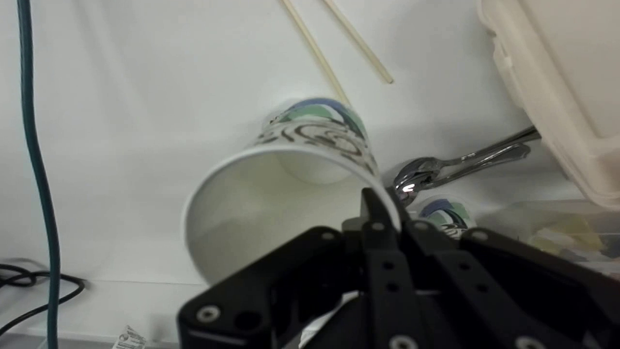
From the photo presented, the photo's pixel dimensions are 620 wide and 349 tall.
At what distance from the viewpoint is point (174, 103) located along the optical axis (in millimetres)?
405

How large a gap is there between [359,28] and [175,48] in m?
0.189

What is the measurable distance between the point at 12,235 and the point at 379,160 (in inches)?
26.14

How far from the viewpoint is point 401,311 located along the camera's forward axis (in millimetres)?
78

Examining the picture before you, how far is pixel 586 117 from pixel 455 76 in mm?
116

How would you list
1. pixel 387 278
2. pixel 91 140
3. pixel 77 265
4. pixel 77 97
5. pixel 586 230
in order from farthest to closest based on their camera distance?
1. pixel 77 265
2. pixel 91 140
3. pixel 77 97
4. pixel 586 230
5. pixel 387 278

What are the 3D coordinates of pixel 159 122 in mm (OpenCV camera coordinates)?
(-183, -64, 425)

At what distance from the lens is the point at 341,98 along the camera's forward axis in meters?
0.359

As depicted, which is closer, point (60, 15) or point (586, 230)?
point (586, 230)

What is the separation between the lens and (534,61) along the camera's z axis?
28.6 cm

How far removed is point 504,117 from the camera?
338 millimetres

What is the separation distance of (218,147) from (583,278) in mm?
386

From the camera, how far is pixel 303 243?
11.6 centimetres

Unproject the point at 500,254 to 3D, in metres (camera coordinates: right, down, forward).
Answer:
(0.058, 0.024, 0.110)

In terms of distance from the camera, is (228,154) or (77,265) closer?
(228,154)

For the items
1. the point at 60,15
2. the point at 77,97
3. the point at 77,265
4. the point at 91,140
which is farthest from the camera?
the point at 77,265

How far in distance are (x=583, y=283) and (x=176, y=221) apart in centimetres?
51.2

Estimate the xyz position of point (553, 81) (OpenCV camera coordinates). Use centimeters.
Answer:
(20.1, -7.8, 29.6)

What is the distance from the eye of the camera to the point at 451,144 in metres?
0.366

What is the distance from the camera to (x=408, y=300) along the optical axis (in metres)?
0.083

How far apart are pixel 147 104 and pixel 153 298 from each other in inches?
14.32

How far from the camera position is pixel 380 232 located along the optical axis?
0.405 feet
